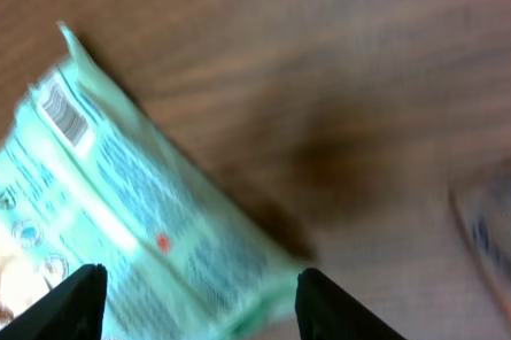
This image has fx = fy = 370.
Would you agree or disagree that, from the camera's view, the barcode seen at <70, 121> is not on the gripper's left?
disagree
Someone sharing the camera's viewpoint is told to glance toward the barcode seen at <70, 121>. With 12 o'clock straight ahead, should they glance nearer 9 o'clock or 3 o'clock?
9 o'clock
